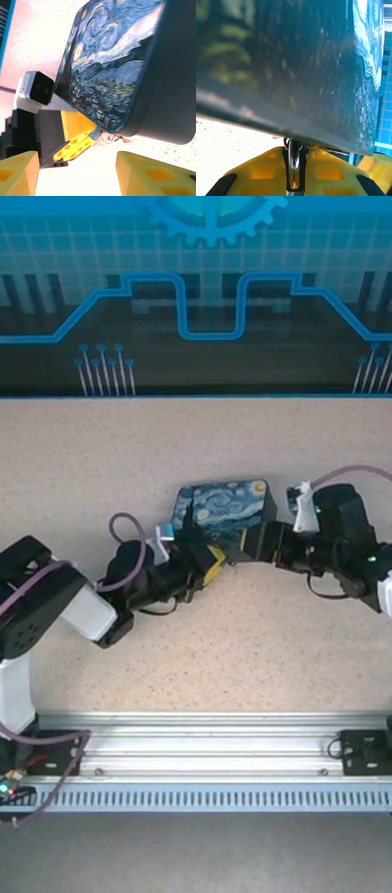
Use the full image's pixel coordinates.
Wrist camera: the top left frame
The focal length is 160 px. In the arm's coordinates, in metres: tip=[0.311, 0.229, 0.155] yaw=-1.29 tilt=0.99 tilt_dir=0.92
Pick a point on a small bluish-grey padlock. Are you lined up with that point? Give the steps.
Small bluish-grey padlock: pixel (95, 133)
Spot straight below the gripper: (157, 150)
Offset right in the image ≈ -0.036 m
Offset up in the image ≈ 0.021 m
Image right, in the arm's axes = (cos(yaw), sin(yaw)) = (cos(-1.29), sin(-1.29)) = (0.277, -0.961)
Image up, in the arm's axes = (-sin(yaw), cos(yaw)) = (0.961, 0.277)
Move = offset right × image right + offset up × image up = -0.036 × (0.277, -0.961) + 0.021 × (0.961, 0.277) = (0.010, 0.040) m
New position = tip + move = (0.311, 0.229) + (0.010, 0.040) = (0.321, 0.269) m
Distance to move = √(0.010² + 0.040²) = 0.041 m
Lined up (within 0.02 m)? 0.041 ≥ 0.02, so no
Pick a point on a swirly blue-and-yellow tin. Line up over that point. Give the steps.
Swirly blue-and-yellow tin: pixel (115, 61)
Spot straight below the gripper: (157, 150)
Offset right in the image ≈ 0.018 m (measured in the arm's xy plane; from this camera angle, the point appears left of the landing spot)
Offset up in the image ≈ 0.066 m
Image right, in the arm's axes = (cos(yaw), sin(yaw)) = (cos(-1.29), sin(-1.29)) = (0.277, -0.961)
Image up, in the arm's axes = (-sin(yaw), cos(yaw)) = (0.961, 0.277)
Move = offset right × image right + offset up × image up = 0.018 × (0.277, -0.961) + 0.066 × (0.961, 0.277) = (0.068, 0.001) m
New position = tip + move = (0.311, 0.229) + (0.068, 0.001) = (0.379, 0.230) m
Distance to move = √(0.068² + 0.001²) = 0.068 m
Lined up already (within 0.02 m)? 0.068 ≥ 0.02, so no
